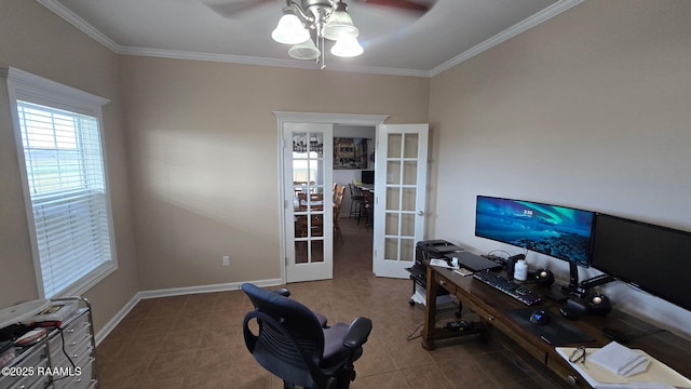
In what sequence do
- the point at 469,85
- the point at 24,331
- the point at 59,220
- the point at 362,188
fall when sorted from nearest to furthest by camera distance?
the point at 24,331, the point at 59,220, the point at 469,85, the point at 362,188

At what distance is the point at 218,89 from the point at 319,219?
1887mm

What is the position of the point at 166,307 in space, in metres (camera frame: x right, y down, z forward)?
(-1.88, 1.19, 2.86)

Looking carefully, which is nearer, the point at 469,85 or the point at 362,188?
the point at 469,85

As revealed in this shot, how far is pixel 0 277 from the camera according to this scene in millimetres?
1468

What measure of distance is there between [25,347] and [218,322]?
1.58m

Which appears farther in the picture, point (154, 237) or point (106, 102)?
point (154, 237)

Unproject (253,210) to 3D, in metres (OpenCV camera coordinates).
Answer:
(-1.09, 0.18, 3.21)

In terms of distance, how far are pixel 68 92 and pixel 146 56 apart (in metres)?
1.03

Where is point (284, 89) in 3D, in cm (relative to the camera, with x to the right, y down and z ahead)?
(-70, -121, 312)

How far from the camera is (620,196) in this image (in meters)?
1.62

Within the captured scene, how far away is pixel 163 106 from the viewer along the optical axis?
2.85m

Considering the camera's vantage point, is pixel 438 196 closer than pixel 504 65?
No

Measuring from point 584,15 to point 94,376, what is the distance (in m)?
3.86

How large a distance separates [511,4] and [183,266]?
391 cm

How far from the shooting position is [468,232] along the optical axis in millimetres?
2881

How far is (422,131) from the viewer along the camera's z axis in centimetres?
334

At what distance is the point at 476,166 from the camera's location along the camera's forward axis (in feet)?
9.16

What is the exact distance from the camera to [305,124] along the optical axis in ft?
10.6

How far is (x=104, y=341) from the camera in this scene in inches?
90.7

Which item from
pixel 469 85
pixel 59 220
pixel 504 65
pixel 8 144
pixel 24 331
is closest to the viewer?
pixel 24 331

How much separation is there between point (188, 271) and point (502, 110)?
368cm

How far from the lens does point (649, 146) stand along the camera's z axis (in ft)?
4.89
